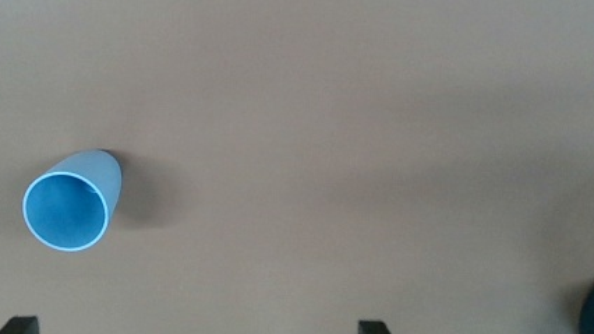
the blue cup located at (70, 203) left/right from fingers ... 15.8 cm left
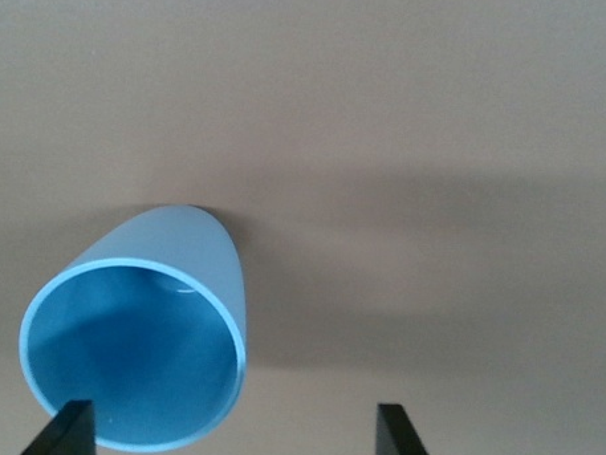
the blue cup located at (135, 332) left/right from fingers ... 5.2 cm left
